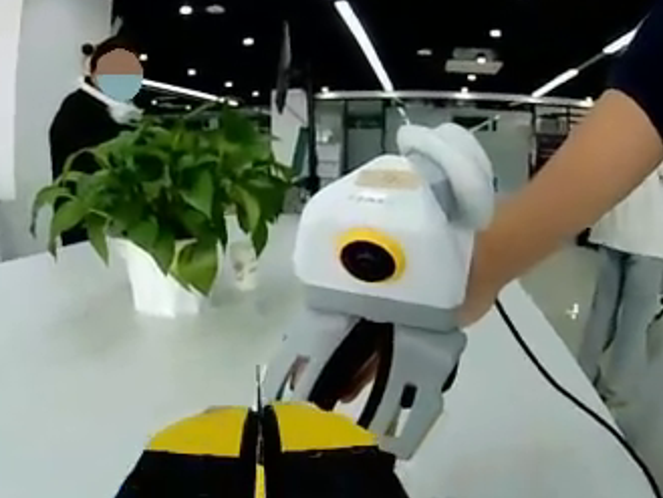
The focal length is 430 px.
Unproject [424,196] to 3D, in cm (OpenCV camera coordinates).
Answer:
(3.6, -1.9, 15.9)

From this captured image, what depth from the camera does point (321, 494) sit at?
6.7 cm

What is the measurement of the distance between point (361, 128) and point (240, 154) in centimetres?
467.6

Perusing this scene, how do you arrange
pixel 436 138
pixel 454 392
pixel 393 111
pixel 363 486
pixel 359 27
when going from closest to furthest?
pixel 363 486 → pixel 436 138 → pixel 454 392 → pixel 359 27 → pixel 393 111

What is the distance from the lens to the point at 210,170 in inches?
21.15

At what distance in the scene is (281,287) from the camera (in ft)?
2.684

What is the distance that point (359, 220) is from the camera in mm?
158

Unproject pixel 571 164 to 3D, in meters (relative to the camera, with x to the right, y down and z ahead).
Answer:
(0.166, -0.052, 0.253)

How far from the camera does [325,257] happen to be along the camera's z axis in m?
0.172

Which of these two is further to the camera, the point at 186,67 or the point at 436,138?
the point at 186,67

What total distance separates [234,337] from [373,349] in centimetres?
41.1

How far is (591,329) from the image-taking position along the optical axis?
5.812 ft

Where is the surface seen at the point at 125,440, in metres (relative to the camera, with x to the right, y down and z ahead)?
(-0.177, 0.179, 0.326)

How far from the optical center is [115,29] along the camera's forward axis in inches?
129.62

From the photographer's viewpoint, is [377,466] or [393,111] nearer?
[377,466]

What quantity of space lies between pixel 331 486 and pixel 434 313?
0.378 ft

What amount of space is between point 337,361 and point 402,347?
0.030 meters

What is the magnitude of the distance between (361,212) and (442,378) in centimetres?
7.9

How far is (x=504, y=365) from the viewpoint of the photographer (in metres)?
0.506

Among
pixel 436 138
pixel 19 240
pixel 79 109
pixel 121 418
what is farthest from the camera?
pixel 19 240

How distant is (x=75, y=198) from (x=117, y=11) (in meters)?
4.152

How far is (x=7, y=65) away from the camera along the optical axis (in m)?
2.216

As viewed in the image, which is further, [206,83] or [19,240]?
[206,83]
